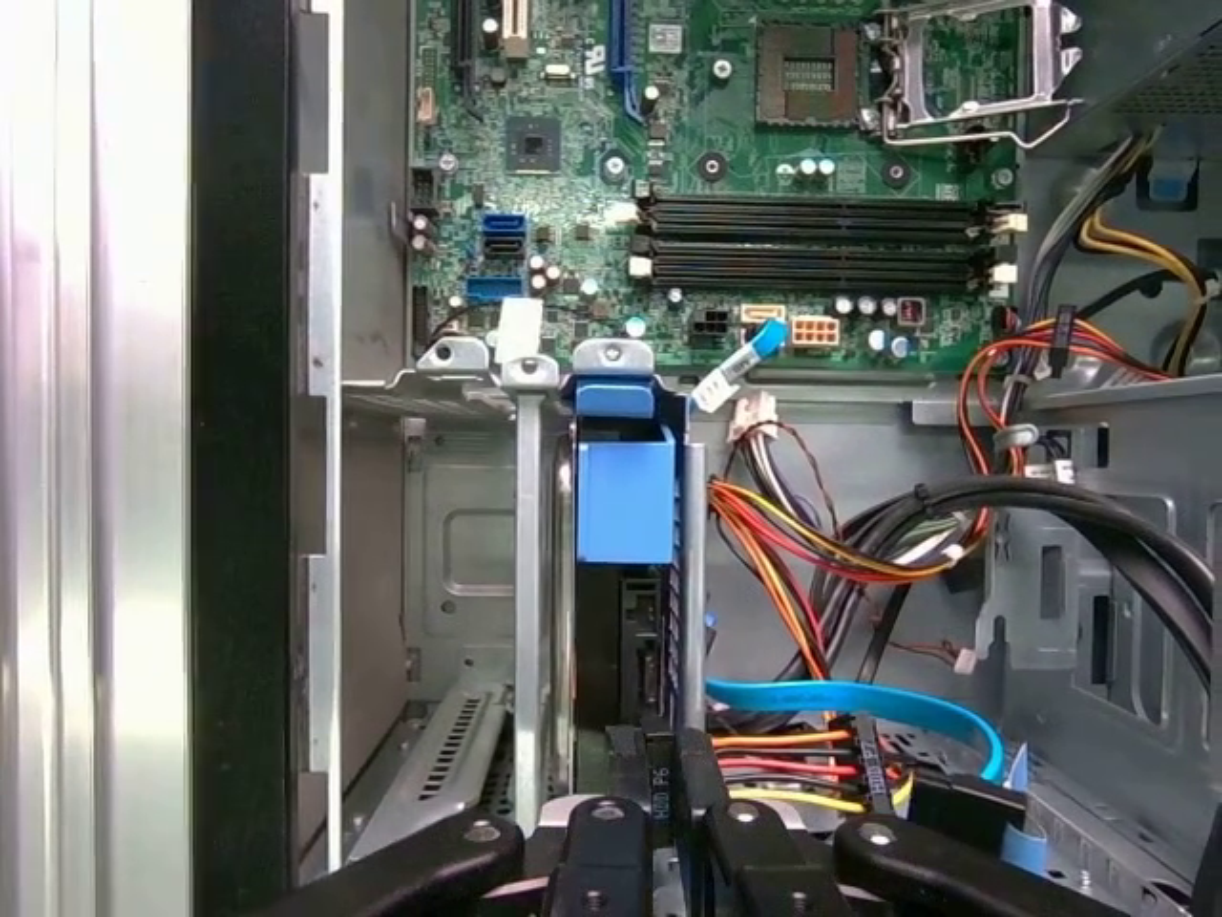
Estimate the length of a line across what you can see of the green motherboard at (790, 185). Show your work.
Real span ≈ 24.4 cm
Edge pixels: (411, 182), (1014, 187)
Apparent span = sqrt((1014 - 411)^2 + (187 - 182)^2) = 603 px
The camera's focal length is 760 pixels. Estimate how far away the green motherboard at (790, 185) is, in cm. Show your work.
Distance = focal length * real span / apparent span = 760 * 24.4 / 603 = 30.8 cm
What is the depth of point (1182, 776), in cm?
22.0
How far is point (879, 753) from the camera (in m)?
0.166
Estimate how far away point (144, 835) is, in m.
0.320
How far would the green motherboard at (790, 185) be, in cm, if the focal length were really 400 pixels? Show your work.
Distance = focal length * real span / apparent span = 400 * 24.4 / 603 = 16.2 cm
